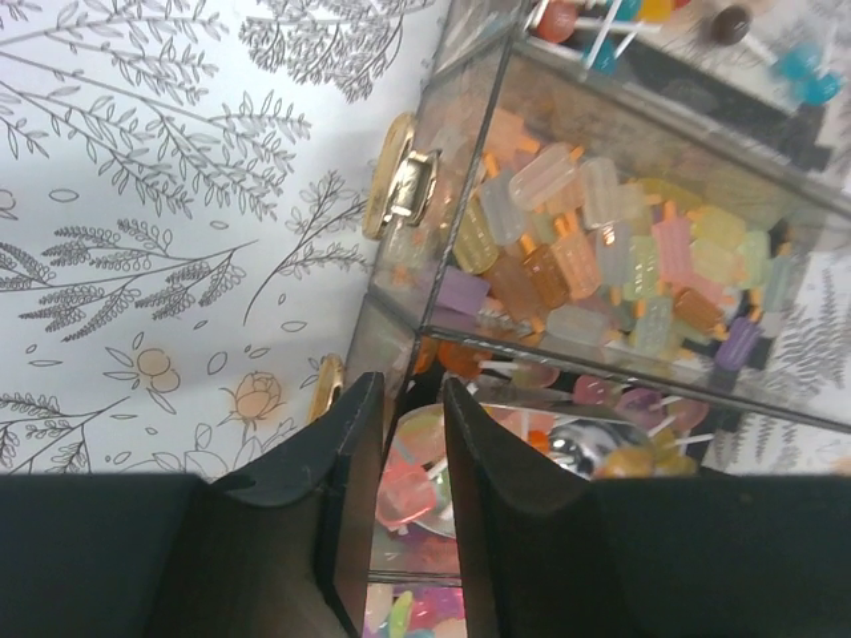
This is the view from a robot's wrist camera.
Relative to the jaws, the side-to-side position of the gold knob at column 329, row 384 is 1.2 inches to the left.
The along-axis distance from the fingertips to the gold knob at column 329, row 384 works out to 1.0 inches.
